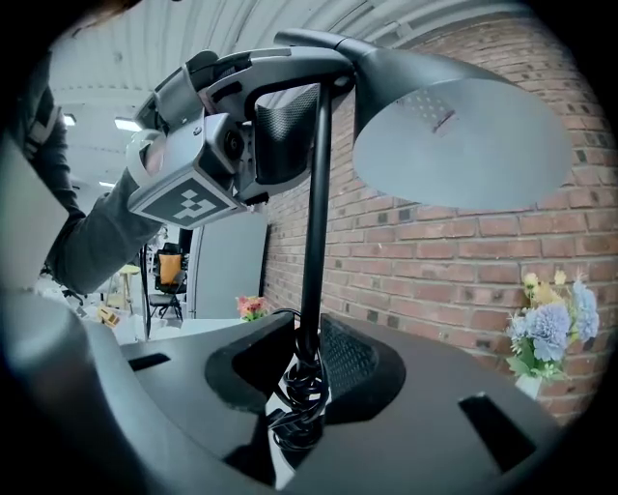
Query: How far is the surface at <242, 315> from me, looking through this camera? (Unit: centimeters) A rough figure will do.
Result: Around 59cm
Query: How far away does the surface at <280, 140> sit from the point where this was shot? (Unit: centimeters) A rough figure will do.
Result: Around 10cm
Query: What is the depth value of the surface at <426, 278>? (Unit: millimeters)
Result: Around 348mm
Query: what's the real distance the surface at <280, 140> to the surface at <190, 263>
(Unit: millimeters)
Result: Around 1141mm
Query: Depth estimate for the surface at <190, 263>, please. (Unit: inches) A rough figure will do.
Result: Around 34in
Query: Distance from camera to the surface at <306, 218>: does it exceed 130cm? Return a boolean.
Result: False
